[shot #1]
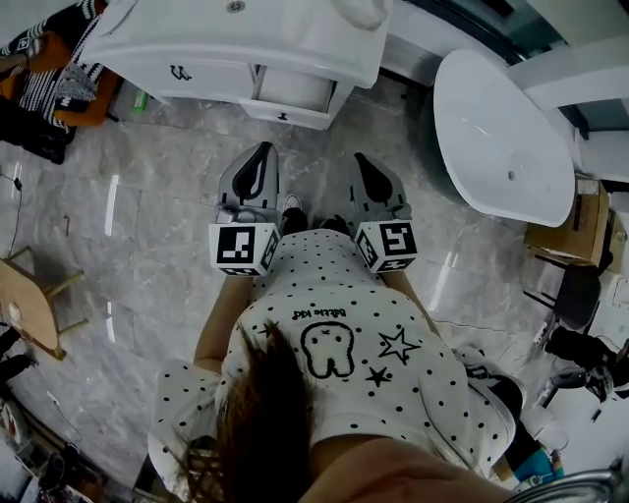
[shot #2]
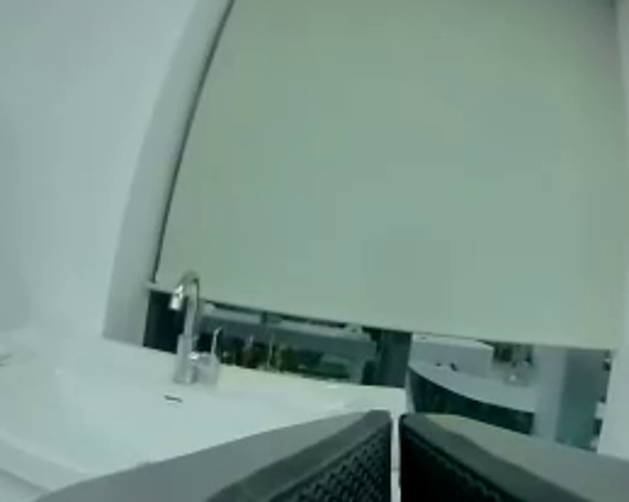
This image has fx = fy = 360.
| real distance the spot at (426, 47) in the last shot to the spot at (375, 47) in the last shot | 17.6 centimeters |
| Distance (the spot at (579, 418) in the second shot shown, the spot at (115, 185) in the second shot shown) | 188.2 centimeters |
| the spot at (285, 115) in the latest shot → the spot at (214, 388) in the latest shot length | 79.2 centimeters |
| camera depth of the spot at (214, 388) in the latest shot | 80.4 centimeters |
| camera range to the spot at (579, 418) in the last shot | 123.1 centimeters |
